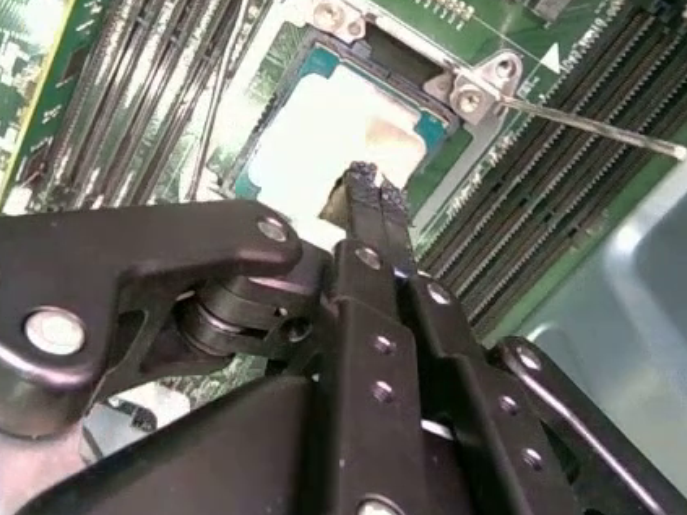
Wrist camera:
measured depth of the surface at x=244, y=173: 19.8 cm.
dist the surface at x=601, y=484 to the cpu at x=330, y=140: 12.0 cm.
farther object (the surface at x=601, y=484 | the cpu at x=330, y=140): The cpu at x=330, y=140.
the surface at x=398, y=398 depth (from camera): 8.2 cm.
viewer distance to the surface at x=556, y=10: 17.2 cm.
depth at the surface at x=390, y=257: 13.4 cm.
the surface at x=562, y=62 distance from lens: 18.6 cm.
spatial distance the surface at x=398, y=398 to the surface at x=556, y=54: 13.7 cm.
